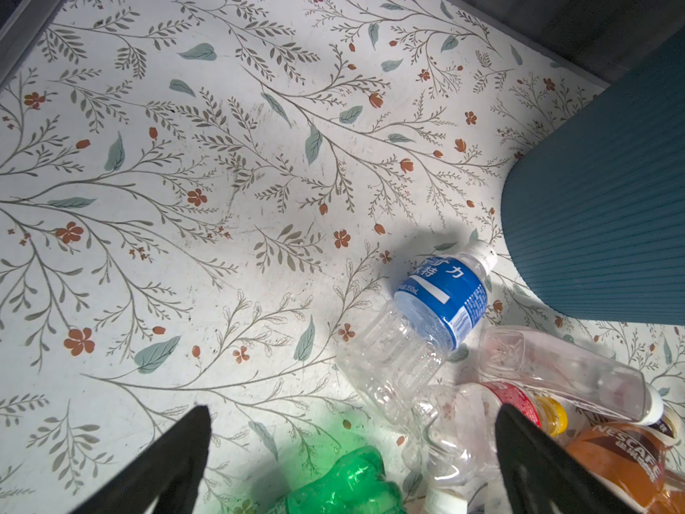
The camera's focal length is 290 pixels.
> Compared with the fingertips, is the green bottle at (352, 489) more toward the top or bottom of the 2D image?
bottom
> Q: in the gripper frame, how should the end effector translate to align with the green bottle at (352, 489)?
right: 2 millimeters / down: 131 millimeters
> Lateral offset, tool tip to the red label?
right: 130 millimeters
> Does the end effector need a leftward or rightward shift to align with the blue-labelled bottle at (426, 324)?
right
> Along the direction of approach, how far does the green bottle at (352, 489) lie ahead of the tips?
47 millimeters
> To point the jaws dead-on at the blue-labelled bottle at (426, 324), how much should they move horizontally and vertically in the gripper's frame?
right: 57 millimeters / down: 46 millimeters
